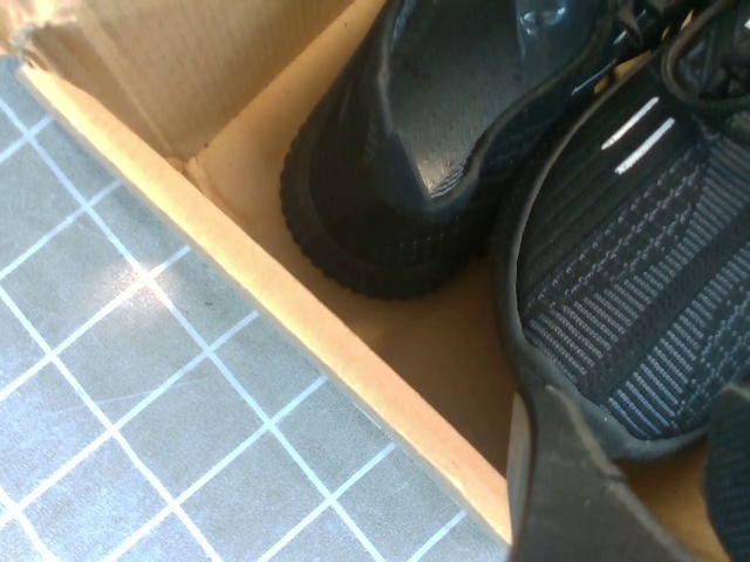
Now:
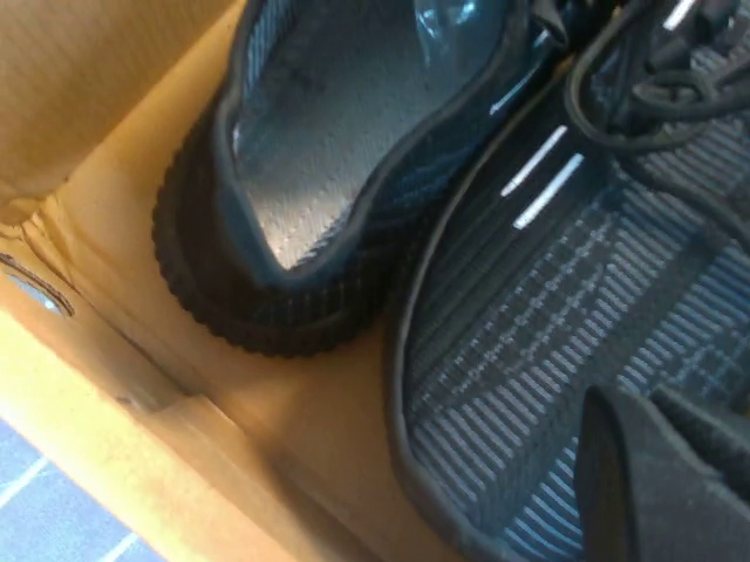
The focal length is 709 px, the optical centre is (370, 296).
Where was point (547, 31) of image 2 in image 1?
[626, 31]
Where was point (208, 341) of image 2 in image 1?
[317, 284]
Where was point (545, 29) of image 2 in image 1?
[625, 30]
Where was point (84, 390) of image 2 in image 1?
[285, 273]
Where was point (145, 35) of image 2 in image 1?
[286, 27]
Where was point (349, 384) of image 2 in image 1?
[434, 327]
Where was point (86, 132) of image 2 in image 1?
[228, 106]
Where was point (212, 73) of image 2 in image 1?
[330, 62]
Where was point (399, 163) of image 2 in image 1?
[503, 131]
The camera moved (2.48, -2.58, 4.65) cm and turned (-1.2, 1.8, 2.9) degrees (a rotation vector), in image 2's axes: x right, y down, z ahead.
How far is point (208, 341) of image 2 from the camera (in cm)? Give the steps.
Match in image 1: (317, 284)
Lens distortion: small
Without the rotation = (317, 284) rotated by (1.2, -1.8, -2.9) degrees = (294, 272)
Parallax in x = 294 - 208 = 86 px
Pixels from centre = 294 - 370 = -76 px
Depth = (focal length × move right - pixels from centre × move ahead) / parallax = (709 × 2.48 - (-76) × 4.65) / 86 = (1758.32 - (-353.4)) / 86 = 2111.72 / 86 = 24.6 cm
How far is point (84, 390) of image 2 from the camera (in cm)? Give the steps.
Match in image 1: (285, 273)
Lens distortion: small
Without the rotation = (285, 273) rotated by (1.2, -1.8, -2.9) degrees = (261, 263)
Parallax in x = 261 - 84 = 177 px
Pixels from centre = 261 - 370 = -109 px
Depth = (focal length × move right - pixels from centre × move ahead) / parallax = (709 × 2.48 - (-109) × 4.65) / 177 = (1758.32 - (-506.85)) / 177 = 2265.17 / 177 = 12.8 cm
